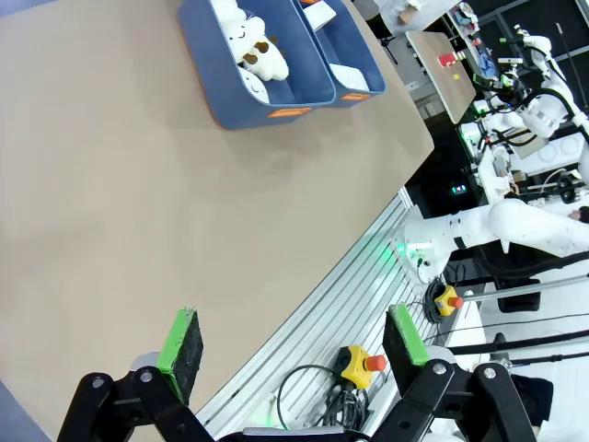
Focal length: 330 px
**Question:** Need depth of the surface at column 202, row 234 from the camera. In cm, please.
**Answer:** 42 cm.

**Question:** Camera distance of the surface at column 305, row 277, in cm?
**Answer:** Roughly 52 cm.

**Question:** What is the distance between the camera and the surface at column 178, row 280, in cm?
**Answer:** 39 cm or so.

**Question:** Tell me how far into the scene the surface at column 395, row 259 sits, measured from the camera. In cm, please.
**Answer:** 98 cm or so.

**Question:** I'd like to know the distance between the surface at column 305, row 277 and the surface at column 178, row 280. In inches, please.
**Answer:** 8 in

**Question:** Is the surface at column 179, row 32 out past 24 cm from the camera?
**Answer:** yes

